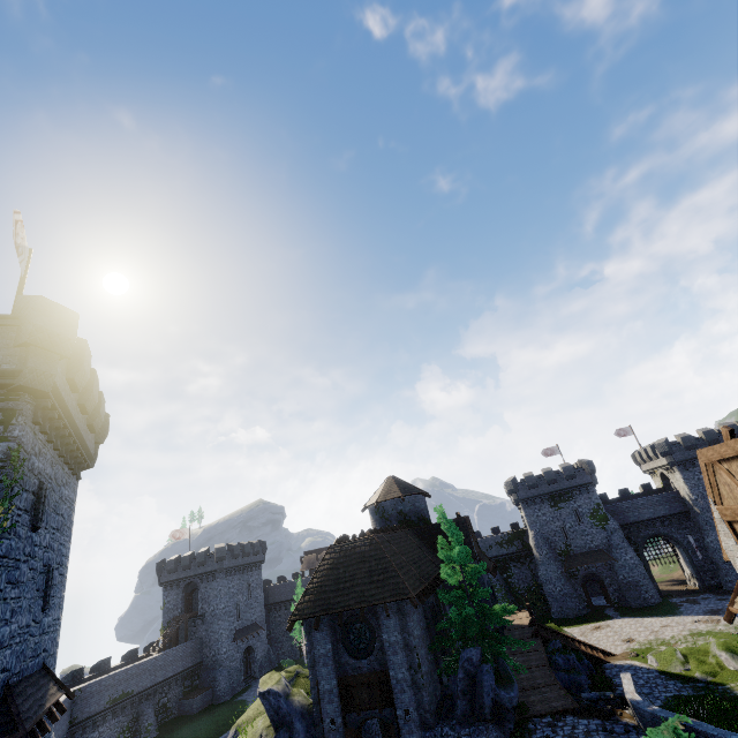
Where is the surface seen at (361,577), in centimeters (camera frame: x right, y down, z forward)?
(-41, 1143, 2027)

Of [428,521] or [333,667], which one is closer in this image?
[333,667]

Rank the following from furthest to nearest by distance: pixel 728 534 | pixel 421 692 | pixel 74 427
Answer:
pixel 421 692, pixel 74 427, pixel 728 534

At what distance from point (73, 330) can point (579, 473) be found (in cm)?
5631

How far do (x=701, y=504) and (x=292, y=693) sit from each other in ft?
170

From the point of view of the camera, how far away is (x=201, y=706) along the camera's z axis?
4297cm

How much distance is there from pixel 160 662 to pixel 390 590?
40.4m

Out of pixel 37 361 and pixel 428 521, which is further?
pixel 428 521

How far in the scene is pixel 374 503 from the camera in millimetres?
32969

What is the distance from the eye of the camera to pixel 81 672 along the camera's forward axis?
38.3 m

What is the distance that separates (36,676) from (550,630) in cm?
3244

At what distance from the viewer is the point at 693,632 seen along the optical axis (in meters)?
32.2

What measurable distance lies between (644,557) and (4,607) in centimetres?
6194

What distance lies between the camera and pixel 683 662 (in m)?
22.7

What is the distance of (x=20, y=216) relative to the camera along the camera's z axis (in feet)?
45.3

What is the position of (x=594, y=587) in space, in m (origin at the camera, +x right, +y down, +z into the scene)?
(31.96, 30.98, 52.31)

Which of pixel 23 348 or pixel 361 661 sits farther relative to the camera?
pixel 361 661

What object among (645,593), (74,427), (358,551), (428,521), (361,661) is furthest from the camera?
(645,593)

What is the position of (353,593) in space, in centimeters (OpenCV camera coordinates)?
(-83, 1199, 1973)

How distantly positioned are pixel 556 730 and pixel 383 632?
317 inches

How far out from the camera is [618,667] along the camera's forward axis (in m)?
24.6

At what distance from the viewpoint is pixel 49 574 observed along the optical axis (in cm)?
1433

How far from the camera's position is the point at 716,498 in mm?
11070
